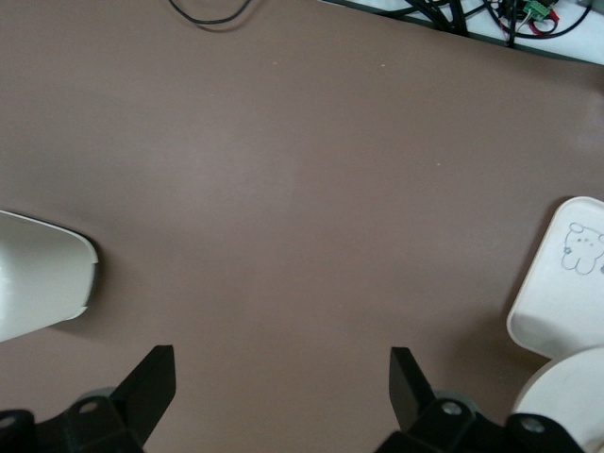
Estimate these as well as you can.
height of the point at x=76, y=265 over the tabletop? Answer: About 1.9in.
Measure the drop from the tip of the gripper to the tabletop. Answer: About 14.6in.
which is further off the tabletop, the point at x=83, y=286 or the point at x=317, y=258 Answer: The point at x=83, y=286.
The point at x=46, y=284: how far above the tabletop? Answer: About 4.1in.
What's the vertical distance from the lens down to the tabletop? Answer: About 21.0in.
